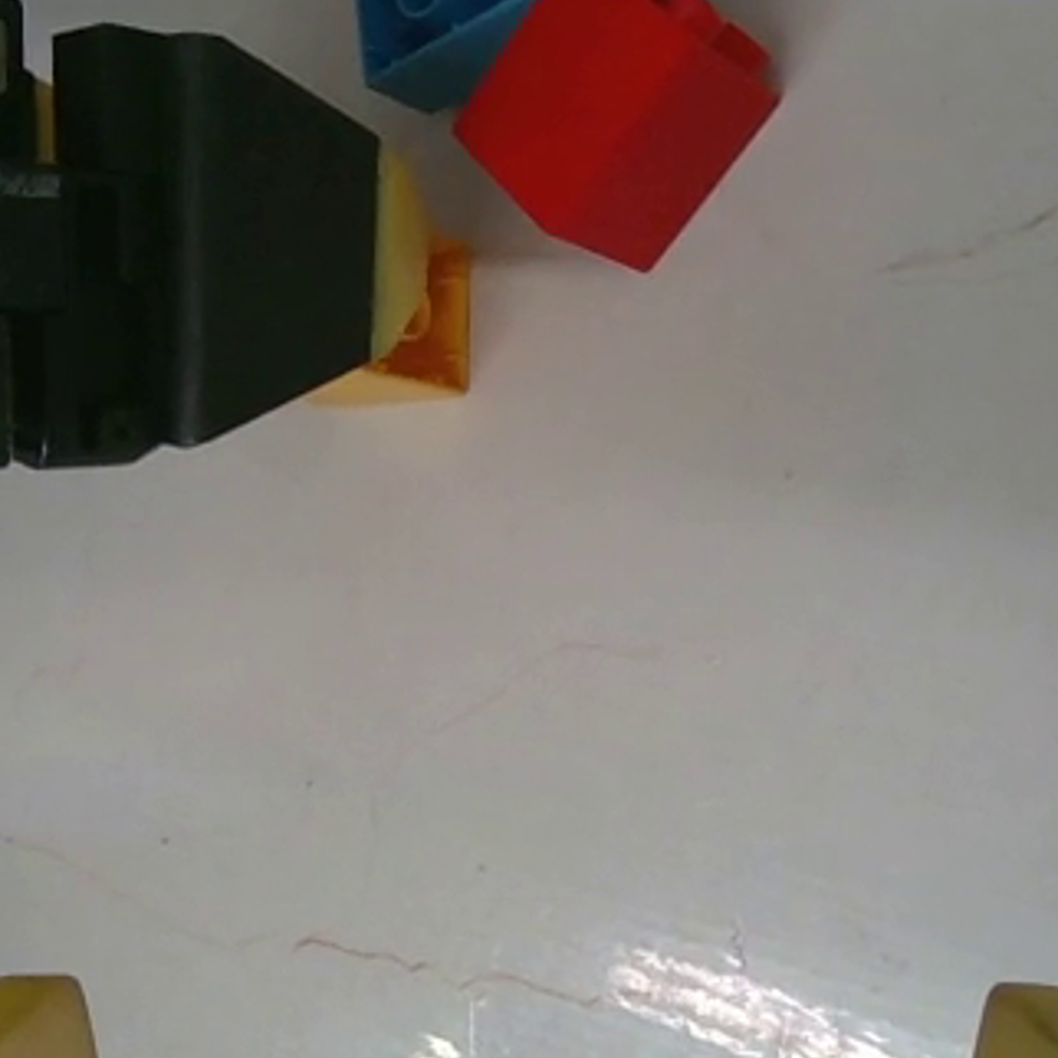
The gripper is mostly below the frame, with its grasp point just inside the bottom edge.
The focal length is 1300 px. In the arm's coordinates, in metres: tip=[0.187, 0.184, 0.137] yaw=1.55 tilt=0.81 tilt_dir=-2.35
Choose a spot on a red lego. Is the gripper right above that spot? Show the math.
Red lego: at (622, 103)
Going straight down, the gripper lands at: (1039, 845)
Gap right in the image ≈ -0.052 m
Gap up in the image ≈ 0.116 m
Image right, in the arm's axes = (cos(yaw), sin(yaw)) = (cos(1.55), sin(1.55)) = (0.021, 1.000)
Image up, in the arm's axes = (-sin(yaw), cos(yaw)) = (-1.000, 0.021)
Move = gap right * image right + gap up * image up = -0.052 * (0.021, 1.000) + 0.116 * (-1.000, 0.021) = (-0.117, -0.050) m
Goal = tip + move = (0.187, 0.184) + (-0.117, -0.050) = (0.070, 0.134) m
Length of the move = sqrt((-0.117)^2 + (-0.050)^2) = 0.127 m
Lined up (within 0.02 m)? 0.127 >= 0.02, so no
